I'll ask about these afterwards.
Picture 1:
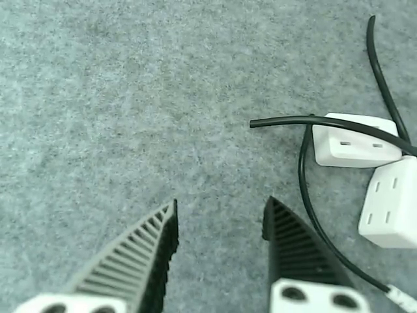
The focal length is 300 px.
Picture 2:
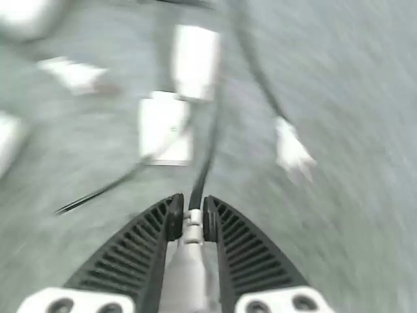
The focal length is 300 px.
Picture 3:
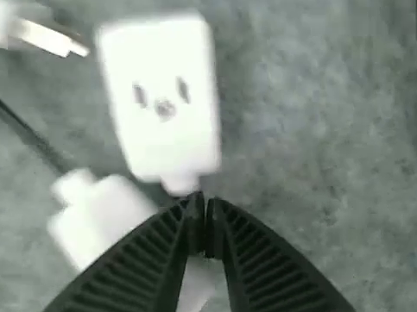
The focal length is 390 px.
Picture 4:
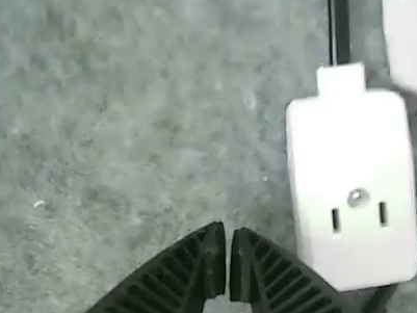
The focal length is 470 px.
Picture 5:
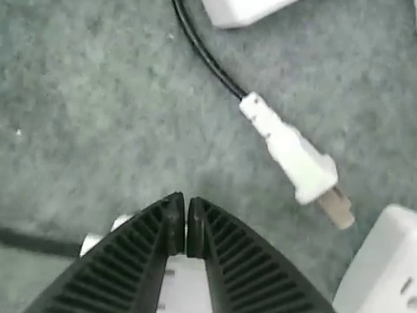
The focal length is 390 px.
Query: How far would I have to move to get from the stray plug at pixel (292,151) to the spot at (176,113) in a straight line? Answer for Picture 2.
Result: 10.3 centimetres.
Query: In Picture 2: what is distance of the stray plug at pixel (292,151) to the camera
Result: 25.2 centimetres.
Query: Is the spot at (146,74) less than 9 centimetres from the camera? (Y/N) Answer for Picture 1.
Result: N.
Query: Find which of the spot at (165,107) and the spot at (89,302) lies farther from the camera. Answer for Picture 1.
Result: The spot at (165,107).
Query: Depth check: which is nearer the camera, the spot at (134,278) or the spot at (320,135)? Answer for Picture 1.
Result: The spot at (134,278).
